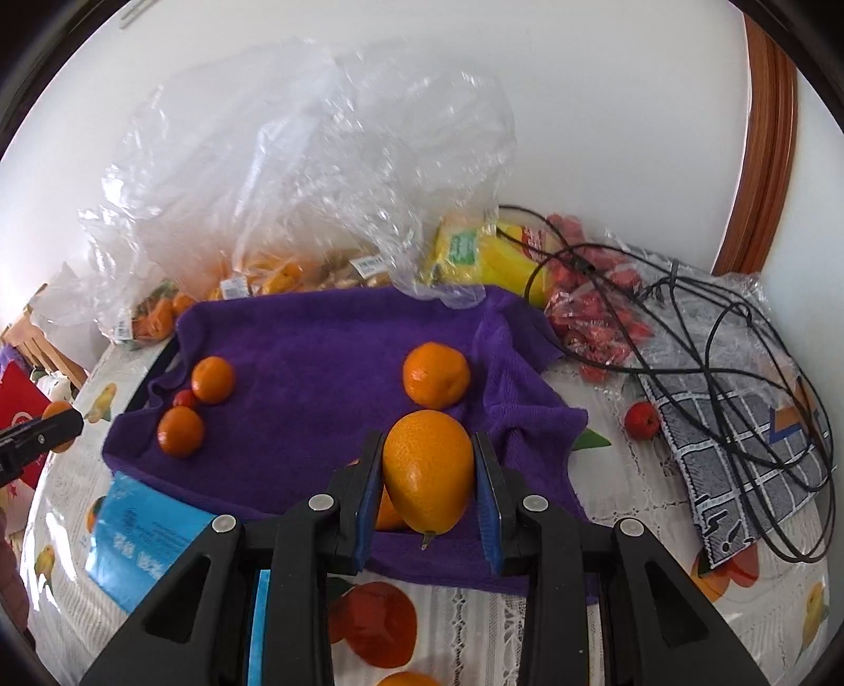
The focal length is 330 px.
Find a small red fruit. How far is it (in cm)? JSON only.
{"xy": [640, 420], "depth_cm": 18.5}
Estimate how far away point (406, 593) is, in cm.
14.1
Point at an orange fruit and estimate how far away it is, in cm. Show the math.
Position in the image: (435, 372)
Endpoints: (403, 363), (467, 389)
Apparent span = √((467 − 403)² + (389 − 363)²) = 69 px
True span ≈ 4.4 cm
Depth = focal length × true span / apparent span = 330 × 4.4 / 69 = 21.0 cm
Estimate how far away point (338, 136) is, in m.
0.17
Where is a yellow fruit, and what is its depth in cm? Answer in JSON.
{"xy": [429, 465], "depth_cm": 9.6}
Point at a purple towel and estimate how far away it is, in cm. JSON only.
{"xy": [317, 360], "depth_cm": 26.5}
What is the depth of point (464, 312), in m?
0.26
